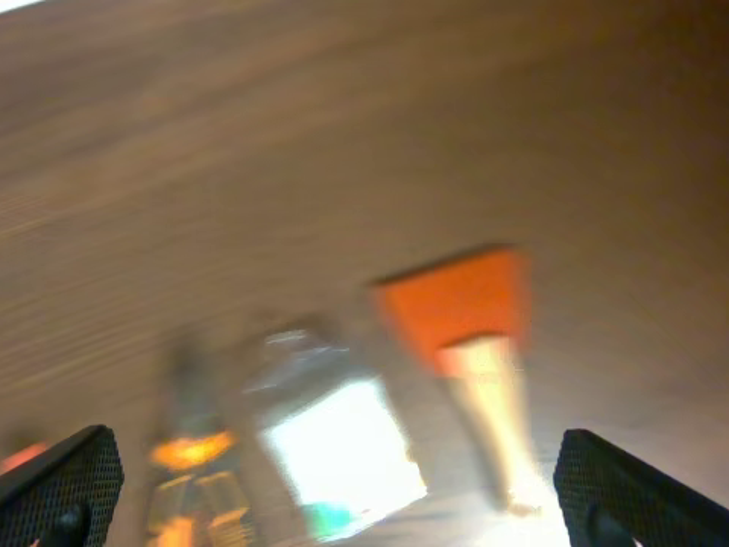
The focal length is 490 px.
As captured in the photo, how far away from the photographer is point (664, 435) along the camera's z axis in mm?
350

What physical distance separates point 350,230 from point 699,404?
0.890 ft

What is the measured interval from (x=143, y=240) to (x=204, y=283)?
0.162 feet

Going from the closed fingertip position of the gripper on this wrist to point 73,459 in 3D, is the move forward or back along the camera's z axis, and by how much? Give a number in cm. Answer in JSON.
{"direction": "back", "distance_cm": 1.8}

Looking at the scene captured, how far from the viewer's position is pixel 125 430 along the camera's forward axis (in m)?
0.303

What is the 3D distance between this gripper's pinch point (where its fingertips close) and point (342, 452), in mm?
236

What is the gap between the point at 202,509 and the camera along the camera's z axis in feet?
1.001

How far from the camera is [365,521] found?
31.8 cm

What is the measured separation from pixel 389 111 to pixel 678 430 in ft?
0.976

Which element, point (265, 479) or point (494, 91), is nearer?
point (265, 479)

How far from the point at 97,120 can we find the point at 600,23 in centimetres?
36.9

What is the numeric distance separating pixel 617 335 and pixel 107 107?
1.260 ft

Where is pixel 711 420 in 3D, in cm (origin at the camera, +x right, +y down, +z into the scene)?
(24.0, 10.2, 35.5)

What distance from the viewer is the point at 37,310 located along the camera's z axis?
11.94 inches

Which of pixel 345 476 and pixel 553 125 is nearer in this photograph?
pixel 345 476

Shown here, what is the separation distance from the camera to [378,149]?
0.343 metres

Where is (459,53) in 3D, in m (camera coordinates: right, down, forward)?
(0.068, -0.158, 0.358)

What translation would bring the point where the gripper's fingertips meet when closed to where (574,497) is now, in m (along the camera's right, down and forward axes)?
(0.044, 0.006, -0.004)

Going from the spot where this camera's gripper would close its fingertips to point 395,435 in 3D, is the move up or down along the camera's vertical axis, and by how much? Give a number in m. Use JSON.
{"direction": "down", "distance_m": 0.072}

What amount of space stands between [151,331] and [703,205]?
39.9 cm

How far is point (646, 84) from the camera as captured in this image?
1.230 ft

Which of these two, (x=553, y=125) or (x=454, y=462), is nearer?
(x=454, y=462)

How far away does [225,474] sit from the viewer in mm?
309

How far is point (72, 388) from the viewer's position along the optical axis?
302 mm

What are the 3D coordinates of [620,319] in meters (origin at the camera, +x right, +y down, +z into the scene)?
(0.178, 0.032, 0.354)
